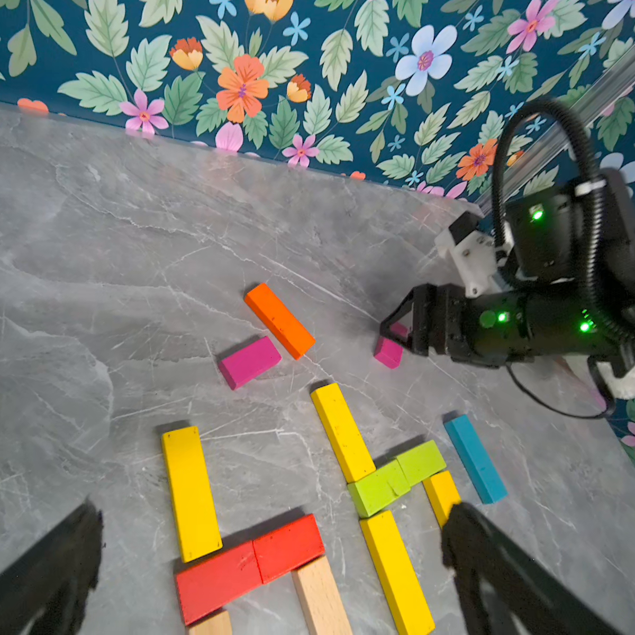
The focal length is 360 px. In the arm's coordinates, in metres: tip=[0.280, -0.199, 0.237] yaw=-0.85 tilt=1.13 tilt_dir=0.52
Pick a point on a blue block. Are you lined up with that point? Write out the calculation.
Blue block: pixel (487, 481)
Where the gripper would land if lowered straight down: (166, 566)
Offset right in the picture ≈ 0.336 m
Offset up in the picture ≈ 0.078 m
Picture right, in the arm's axes = (cos(yaw), sin(yaw)) = (cos(-0.85), sin(-0.85)) = (0.660, -0.751)
Picture up, in the arm's axes = (-sin(yaw), cos(yaw)) = (0.751, 0.660)
Move = offset right × picture right + offset up × picture up = 0.336 × (0.660, -0.751) + 0.078 × (0.751, 0.660) = (0.280, -0.201) m
Target = tip + move = (0.280, -0.199) + (0.280, -0.201) = (0.560, -0.400) m
Distance to move = √(0.280² + (-0.201)²) = 0.345 m
Lined up (within 0.02 m)? 0.345 ≥ 0.02, so no
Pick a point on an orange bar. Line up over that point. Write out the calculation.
Orange bar: pixel (264, 302)
Where the gripper would land if lowered straight down: (166, 566)
Offset right in the picture ≈ 0.063 m
Offset up in the picture ≈ 0.234 m
Picture right, in the arm's axes = (cos(yaw), sin(yaw)) = (cos(-0.85), sin(-0.85)) = (0.660, -0.751)
Picture up, in the arm's axes = (-sin(yaw), cos(yaw)) = (0.751, 0.660)
Move = offset right × picture right + offset up × picture up = 0.063 × (0.660, -0.751) + 0.234 × (0.751, 0.660) = (0.217, 0.107) m
Target = tip + move = (0.280, -0.199) + (0.217, 0.107) = (0.497, -0.092) m
Distance to move = √(0.217² + 0.107²) = 0.242 m
Lined up before the move (within 0.02 m)? 0.242 ≥ 0.02, so no
